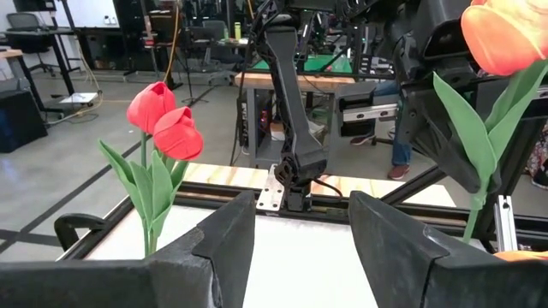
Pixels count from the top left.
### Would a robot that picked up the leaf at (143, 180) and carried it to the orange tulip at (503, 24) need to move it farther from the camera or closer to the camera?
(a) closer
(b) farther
a

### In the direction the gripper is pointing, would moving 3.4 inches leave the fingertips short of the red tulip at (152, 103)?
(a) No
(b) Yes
b

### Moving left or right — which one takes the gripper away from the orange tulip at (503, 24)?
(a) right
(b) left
b

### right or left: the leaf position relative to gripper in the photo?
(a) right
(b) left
b

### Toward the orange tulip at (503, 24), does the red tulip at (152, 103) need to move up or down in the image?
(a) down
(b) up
b

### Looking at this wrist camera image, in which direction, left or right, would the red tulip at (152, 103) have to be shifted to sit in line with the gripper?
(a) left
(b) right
b

